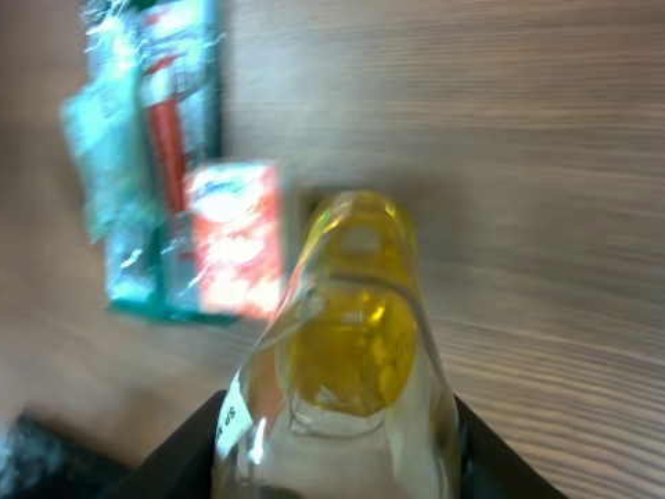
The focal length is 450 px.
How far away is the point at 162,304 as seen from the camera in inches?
15.31

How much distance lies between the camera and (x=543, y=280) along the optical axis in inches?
10.15

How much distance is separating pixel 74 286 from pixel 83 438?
7.24 inches

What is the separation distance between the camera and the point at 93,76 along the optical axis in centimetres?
39.1

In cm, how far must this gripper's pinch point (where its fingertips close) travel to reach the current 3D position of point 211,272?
14.4

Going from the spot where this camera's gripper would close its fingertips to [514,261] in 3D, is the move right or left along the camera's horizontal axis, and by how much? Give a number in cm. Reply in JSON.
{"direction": "right", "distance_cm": 10.7}

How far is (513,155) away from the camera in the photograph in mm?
253

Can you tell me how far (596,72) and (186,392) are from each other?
0.398 metres

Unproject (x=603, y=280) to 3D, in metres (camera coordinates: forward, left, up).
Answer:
(0.244, -0.149, -0.017)

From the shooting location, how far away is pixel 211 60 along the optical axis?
32.8 centimetres

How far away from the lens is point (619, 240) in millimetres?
237

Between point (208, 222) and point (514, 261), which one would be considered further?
point (514, 261)

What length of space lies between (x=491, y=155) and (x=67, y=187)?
39.7 centimetres

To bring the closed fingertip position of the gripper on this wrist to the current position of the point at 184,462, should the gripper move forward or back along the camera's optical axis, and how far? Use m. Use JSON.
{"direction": "back", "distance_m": 0.030}

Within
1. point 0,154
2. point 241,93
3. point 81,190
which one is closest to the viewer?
point 241,93

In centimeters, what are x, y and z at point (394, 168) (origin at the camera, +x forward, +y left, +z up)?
(28.7, -3.9, 5.2)

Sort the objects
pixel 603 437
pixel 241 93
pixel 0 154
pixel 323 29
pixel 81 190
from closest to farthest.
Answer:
pixel 603 437 → pixel 323 29 → pixel 241 93 → pixel 81 190 → pixel 0 154

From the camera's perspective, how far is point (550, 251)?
0.254m

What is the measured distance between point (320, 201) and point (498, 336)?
0.146 meters

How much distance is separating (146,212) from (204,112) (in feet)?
0.302

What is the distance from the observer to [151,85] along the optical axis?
0.336 meters

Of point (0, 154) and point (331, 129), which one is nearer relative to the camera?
point (331, 129)

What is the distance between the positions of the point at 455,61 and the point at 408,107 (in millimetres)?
37

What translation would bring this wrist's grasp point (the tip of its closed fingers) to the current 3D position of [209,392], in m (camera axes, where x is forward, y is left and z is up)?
(0.306, 0.110, -0.093)

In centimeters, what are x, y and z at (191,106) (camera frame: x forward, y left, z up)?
(33.2, 10.4, 10.6)

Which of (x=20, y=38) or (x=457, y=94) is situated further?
(x=20, y=38)

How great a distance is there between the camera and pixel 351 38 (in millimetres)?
284
